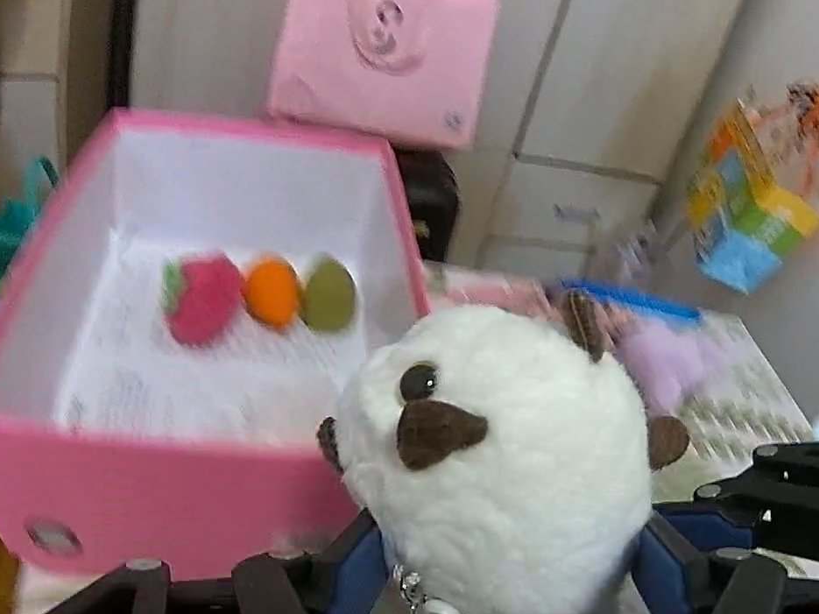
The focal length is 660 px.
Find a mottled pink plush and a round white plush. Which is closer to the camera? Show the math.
Mottled pink plush: at (670, 363), depth: about 44.7 cm
Round white plush: at (524, 525), depth: about 12.0 cm
Compare the depths: 12.0 < 44.7
Closer to the camera: round white plush
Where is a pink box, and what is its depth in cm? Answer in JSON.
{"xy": [110, 445], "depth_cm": 19.7}
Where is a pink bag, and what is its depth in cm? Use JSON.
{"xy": [388, 54], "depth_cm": 86.6}
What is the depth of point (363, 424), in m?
0.13
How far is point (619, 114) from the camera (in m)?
1.18
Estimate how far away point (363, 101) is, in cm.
87.6
